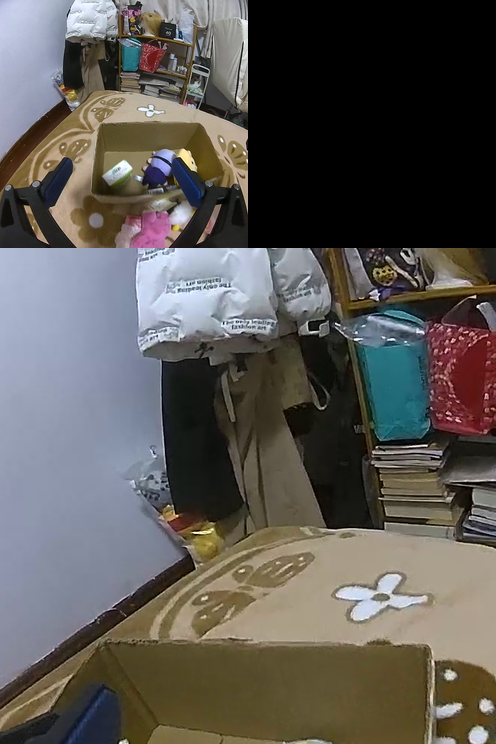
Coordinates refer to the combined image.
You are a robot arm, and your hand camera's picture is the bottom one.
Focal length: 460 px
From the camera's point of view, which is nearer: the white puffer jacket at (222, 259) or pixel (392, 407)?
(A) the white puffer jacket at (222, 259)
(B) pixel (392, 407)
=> A
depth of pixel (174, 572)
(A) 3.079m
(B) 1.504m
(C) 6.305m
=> B
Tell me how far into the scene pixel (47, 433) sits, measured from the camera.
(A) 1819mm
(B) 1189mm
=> B
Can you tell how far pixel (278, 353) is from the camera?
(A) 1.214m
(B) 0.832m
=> A
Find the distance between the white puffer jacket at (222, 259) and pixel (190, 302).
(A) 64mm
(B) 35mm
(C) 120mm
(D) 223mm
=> C
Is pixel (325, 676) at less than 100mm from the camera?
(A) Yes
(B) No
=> B
